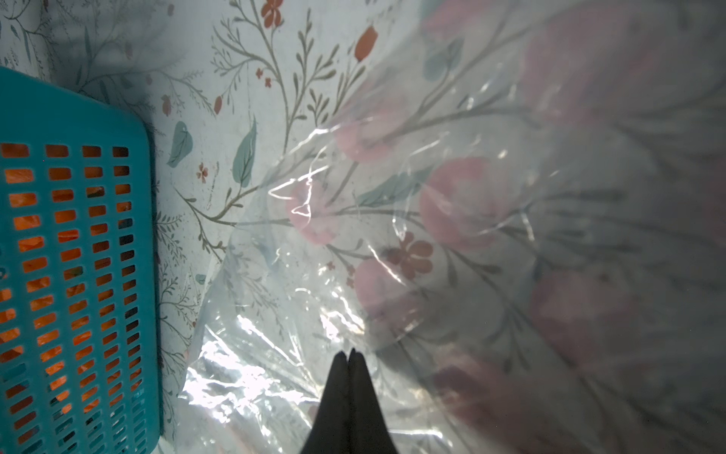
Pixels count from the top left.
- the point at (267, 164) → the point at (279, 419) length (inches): 5.1
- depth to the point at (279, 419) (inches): 5.6
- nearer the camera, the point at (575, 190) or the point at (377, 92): point at (575, 190)
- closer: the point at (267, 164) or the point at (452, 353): point at (452, 353)
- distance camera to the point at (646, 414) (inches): 2.5
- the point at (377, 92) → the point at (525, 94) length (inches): 1.7
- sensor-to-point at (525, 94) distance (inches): 2.6
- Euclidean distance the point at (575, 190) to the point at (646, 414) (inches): 2.1
